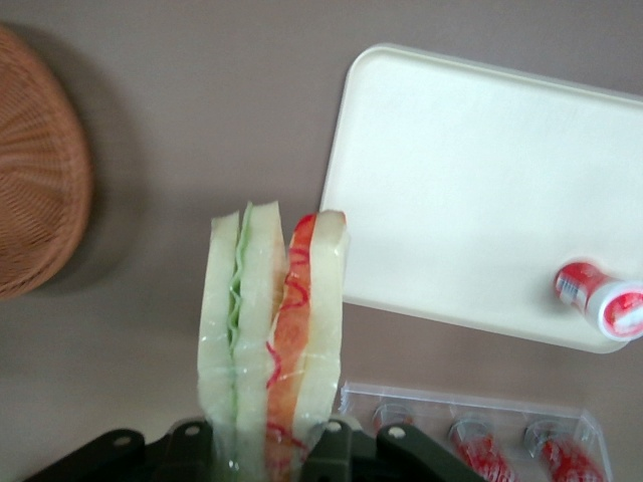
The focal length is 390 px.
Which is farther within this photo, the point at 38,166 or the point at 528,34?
the point at 38,166

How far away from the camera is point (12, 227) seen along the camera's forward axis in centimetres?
43.3

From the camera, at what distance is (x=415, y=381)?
0.482 meters

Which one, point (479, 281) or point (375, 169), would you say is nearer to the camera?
point (375, 169)

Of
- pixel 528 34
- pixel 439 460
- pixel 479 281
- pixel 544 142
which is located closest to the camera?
pixel 439 460

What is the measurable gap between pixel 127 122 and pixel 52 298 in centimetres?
24.0

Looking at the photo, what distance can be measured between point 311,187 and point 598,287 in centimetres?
30.1

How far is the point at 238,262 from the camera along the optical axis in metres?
0.129

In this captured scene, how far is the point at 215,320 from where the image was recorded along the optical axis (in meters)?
0.126

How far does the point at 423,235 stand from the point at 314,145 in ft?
0.503

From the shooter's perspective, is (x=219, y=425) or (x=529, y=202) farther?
(x=529, y=202)

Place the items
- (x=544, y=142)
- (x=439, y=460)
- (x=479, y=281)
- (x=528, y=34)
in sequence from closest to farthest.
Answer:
(x=439, y=460) < (x=528, y=34) < (x=544, y=142) < (x=479, y=281)

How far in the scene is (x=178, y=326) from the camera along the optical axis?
0.478m

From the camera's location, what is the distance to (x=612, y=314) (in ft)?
1.171

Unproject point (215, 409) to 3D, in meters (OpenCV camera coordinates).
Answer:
(-0.033, 0.049, 0.118)

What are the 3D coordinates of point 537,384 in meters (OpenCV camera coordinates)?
(0.260, 0.169, 0.474)

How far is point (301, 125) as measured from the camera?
1.334ft

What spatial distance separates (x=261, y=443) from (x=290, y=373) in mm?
21

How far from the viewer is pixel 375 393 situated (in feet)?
1.604

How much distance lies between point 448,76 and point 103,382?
0.550 meters

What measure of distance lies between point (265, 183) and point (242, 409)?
0.334 m

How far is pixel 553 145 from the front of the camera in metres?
0.397

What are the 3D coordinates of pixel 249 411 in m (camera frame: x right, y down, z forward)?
(-0.022, 0.049, 0.115)
